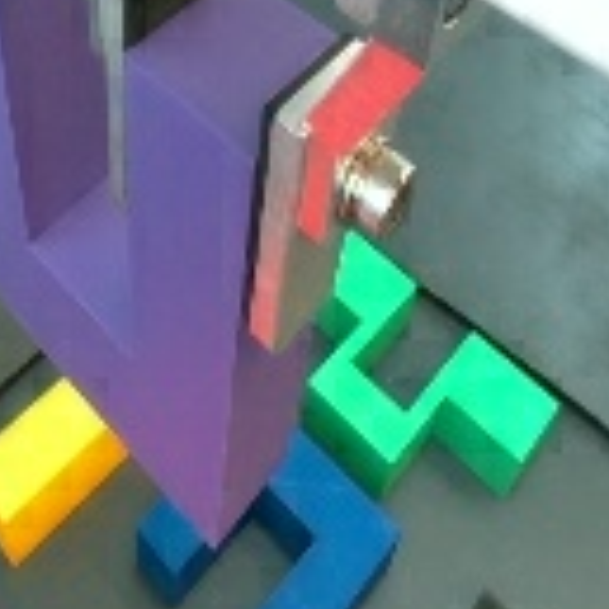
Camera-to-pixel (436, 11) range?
10.9 centimeters.

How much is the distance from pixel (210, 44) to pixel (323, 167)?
3.4 centimeters.

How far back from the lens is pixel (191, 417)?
17.6 centimeters.

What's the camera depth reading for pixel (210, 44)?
13.9 centimeters.

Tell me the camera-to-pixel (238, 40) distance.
14.0 centimeters.

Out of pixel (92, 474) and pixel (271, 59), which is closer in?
Pixel (271, 59).

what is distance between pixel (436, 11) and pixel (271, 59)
3.8 centimeters.

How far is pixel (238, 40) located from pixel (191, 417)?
6.9 centimeters.

